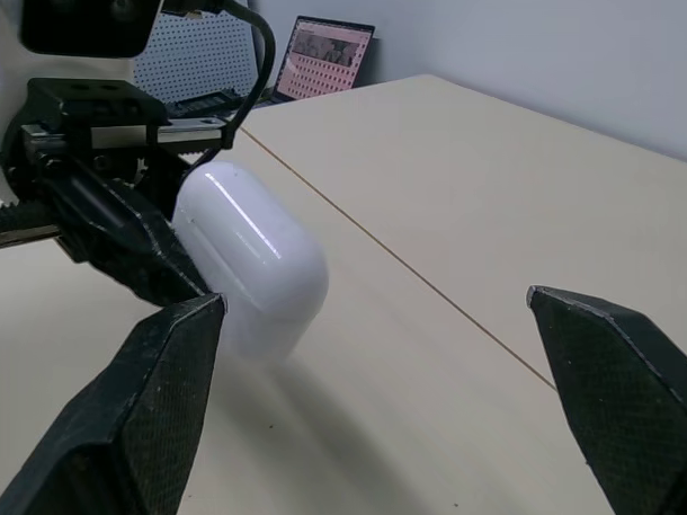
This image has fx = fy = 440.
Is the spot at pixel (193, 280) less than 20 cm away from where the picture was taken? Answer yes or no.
yes
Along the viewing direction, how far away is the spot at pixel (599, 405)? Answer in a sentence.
It's about 7.6 cm away.
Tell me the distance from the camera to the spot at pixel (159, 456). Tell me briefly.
Depth: 6.6 cm.
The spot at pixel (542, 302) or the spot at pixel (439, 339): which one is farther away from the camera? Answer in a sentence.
The farther one is the spot at pixel (439, 339).
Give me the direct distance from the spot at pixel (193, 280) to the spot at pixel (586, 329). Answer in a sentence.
I'd say 8.4 cm.
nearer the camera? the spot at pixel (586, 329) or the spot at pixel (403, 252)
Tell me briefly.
The spot at pixel (586, 329).
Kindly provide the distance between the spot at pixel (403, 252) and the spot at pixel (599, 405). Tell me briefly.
Roughly 30.1 cm in a straight line.
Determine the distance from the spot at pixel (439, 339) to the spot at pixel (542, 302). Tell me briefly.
Approximately 20.5 cm.
